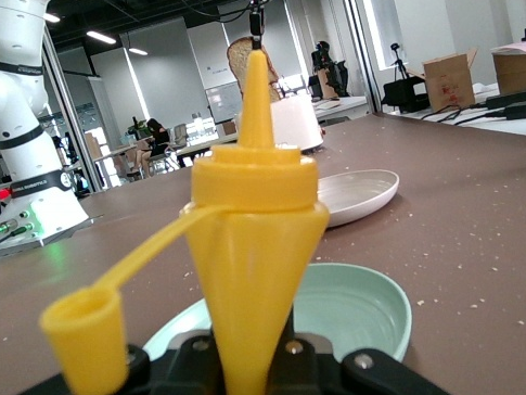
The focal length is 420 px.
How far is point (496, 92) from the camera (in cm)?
134.3
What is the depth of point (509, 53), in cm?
115.9
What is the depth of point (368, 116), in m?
1.68
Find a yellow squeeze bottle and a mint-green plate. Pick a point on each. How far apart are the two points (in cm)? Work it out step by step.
Yellow squeeze bottle: at (253, 251), depth ≈ 11.0 cm
Mint-green plate: at (351, 305), depth ≈ 32.5 cm
Gap across the image ≈ 10.5 cm
Depth gap = 32.5 - 11.0 = 21.5 cm
Distance = √(gap across the image² + depth gap²) = √(10.5² + 21.5²) = 23.9 cm
